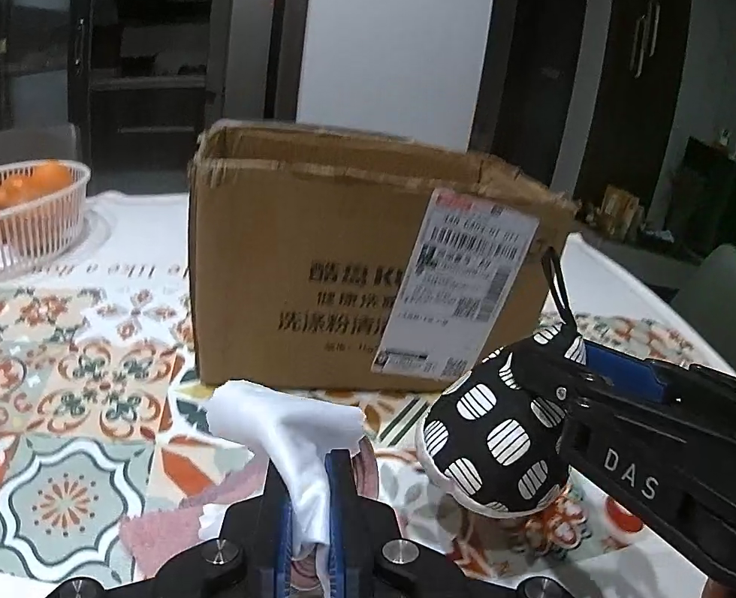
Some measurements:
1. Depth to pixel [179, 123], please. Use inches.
It's roughly 115.4 in from the lens.
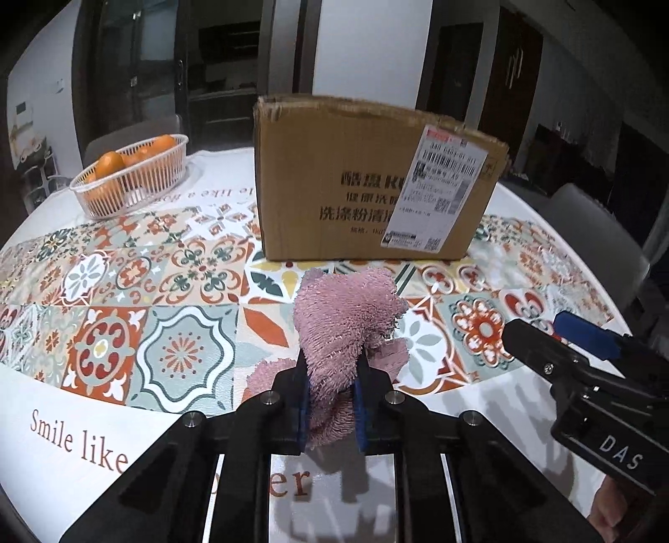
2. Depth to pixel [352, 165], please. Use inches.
It's roughly 7.4 in from the lens.
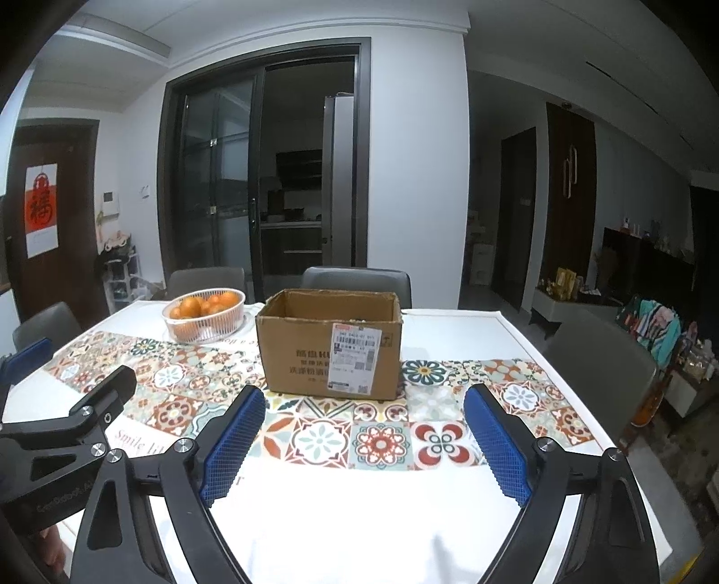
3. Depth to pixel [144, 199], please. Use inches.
It's roughly 59.2 in from the lens.
